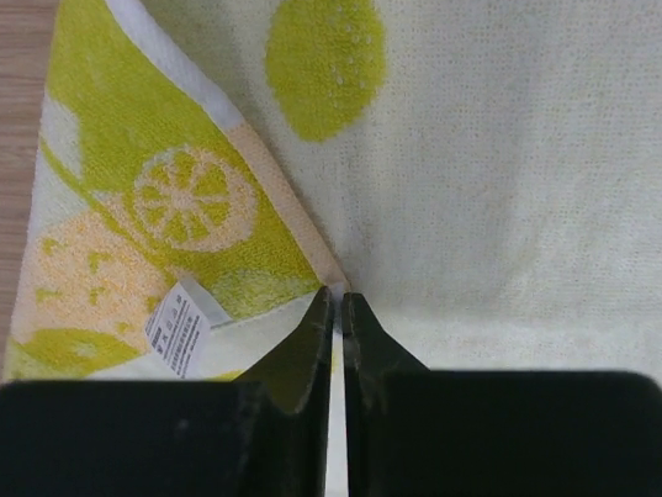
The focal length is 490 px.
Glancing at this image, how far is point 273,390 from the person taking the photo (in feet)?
0.25

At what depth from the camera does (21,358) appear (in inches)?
7.42

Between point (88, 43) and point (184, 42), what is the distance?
2.4cm

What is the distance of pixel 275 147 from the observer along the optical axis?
131 mm

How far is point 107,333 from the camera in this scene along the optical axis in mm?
173

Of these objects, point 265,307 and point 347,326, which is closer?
point 347,326

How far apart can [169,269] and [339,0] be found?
94mm

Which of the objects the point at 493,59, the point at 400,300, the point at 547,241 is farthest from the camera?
the point at 400,300

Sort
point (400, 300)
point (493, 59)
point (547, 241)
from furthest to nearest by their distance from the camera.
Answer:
1. point (400, 300)
2. point (547, 241)
3. point (493, 59)

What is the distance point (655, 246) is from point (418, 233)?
63 mm

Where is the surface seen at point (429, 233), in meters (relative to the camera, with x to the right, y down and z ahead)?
(0.028, -0.004, 0.136)

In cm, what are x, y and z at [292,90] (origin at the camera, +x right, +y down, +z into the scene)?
(-1.0, -4.0, 12.2)

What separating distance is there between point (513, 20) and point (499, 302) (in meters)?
0.08

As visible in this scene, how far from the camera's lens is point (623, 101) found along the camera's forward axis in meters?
0.11

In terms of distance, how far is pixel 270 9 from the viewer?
0.371 ft

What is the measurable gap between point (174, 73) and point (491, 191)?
0.09 meters

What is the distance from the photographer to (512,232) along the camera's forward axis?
0.13m

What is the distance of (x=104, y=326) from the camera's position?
0.17 m

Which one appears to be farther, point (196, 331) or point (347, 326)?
point (196, 331)

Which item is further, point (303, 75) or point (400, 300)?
point (400, 300)

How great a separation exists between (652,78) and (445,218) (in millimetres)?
58

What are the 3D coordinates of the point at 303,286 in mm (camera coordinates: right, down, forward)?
(-8, 12, 149)

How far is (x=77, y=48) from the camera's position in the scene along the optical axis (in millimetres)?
123
